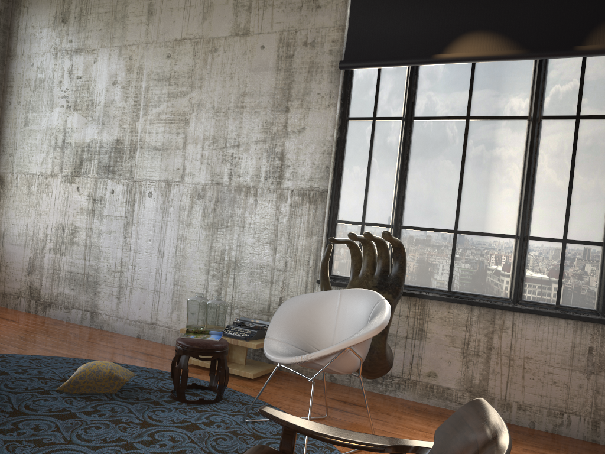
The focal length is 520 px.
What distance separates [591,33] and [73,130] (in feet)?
19.3

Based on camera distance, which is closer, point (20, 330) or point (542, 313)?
point (542, 313)

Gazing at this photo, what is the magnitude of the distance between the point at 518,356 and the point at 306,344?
1886mm

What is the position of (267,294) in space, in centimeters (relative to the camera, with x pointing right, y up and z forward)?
(-37, -52, 545)

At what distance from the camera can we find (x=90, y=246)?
6569 millimetres

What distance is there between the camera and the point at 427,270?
4854mm

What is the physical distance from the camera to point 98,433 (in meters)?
3.26

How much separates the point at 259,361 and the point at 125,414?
1.84 meters

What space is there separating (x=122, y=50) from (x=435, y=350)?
5110 millimetres

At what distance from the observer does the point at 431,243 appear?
4847 mm

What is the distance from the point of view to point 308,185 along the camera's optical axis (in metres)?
5.30

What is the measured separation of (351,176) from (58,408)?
3.25 m

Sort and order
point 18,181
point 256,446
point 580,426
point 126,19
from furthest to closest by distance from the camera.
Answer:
1. point 18,181
2. point 126,19
3. point 580,426
4. point 256,446

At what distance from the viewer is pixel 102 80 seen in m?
6.61

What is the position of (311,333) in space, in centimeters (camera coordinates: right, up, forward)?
(6, -66, 385)

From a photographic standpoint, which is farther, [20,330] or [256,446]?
[20,330]

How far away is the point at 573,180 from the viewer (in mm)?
4365

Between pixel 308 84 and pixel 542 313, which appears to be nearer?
pixel 542 313

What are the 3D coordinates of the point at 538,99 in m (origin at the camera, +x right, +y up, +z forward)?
(2.02, 1.23, 4.48)

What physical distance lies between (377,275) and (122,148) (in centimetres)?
373

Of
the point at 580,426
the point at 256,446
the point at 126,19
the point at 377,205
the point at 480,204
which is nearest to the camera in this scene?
the point at 256,446

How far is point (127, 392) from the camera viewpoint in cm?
411

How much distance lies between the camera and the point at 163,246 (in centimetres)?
607
